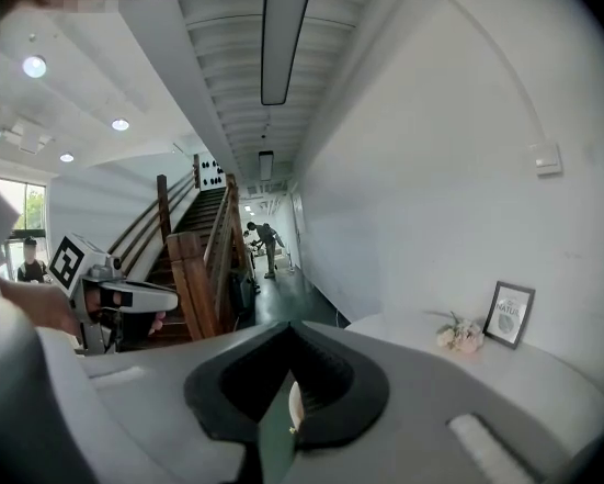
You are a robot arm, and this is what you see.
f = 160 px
> Who's closer to the camera, point <263, 310> or point <223, 229>? Answer in JSON.
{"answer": "point <223, 229>"}
> camera to point <417, 173> distance pls
Measure in cm. Answer in JSON.
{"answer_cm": 72.7}
> Point <235, 142>: more than 470 cm from the lens or not? Answer in JSON.
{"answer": false}
> Taking depth into account, what's the distance between point <429, 321> and point <263, 310> in cm? Answer in JSON.
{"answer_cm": 240.2}
> Find the distance between point <417, 173> and point <235, 142>. Measure in cm. Answer in JSON.
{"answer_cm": 240.1}
